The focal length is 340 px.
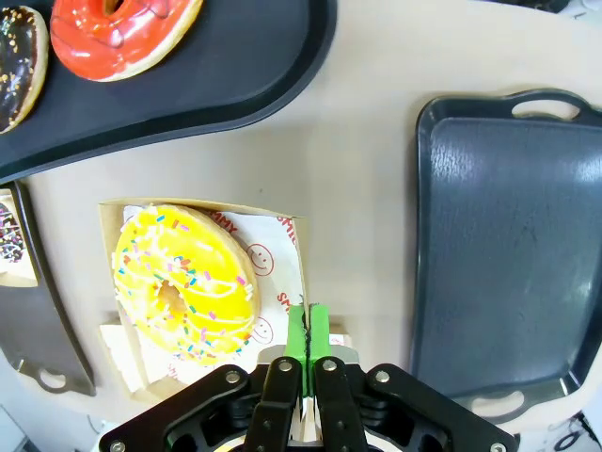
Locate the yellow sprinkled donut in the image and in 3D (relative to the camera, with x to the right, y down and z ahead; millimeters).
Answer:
[184,280], at (-53, 21, 148)

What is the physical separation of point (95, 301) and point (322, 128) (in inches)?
14.92

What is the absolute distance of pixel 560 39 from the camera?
0.778 feet

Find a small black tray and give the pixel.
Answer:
(235,76)

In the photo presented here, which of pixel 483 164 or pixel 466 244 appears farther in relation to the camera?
pixel 466 244

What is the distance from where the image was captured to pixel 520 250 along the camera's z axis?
0.314m

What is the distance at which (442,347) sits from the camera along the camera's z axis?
14.35 inches

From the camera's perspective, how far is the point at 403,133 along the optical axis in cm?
29.8

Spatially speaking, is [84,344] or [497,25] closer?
[497,25]

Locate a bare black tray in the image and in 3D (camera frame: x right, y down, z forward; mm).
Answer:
[508, 254], at (220, 22, 318)

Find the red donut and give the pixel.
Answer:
[122,34]

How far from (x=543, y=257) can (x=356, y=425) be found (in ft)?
1.150

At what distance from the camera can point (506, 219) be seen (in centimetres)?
30.6

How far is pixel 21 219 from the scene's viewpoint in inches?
13.48

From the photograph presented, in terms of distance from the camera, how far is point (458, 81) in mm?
274

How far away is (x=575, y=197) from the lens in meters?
0.287

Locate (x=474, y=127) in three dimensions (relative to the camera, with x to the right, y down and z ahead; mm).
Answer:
(163, -100, 282)

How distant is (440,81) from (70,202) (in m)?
0.445

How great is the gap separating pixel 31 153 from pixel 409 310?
0.499 meters

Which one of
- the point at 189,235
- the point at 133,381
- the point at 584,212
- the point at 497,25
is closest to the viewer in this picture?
the point at 189,235

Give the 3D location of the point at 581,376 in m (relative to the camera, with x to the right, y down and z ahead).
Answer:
(0.407, 0.206, 0.343)

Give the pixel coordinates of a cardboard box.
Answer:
(277, 274)
